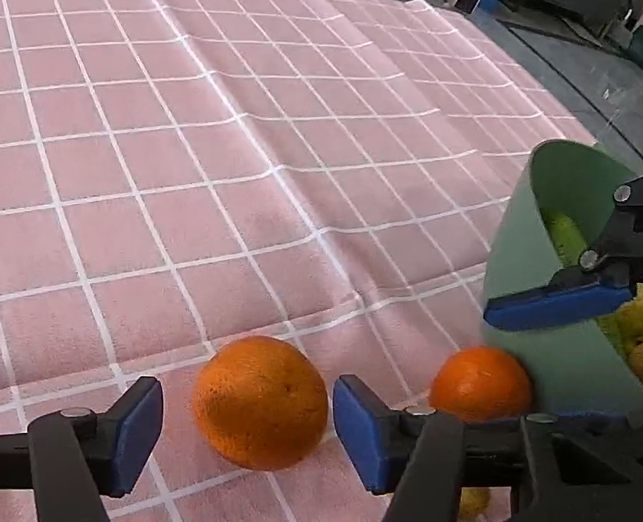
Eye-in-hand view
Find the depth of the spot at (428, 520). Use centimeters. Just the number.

6.7

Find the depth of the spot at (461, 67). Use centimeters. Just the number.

52.1

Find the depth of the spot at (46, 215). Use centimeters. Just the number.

22.5

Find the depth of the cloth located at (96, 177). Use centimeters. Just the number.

25.1

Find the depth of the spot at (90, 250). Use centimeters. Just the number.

22.3

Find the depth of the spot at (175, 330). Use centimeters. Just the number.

21.5

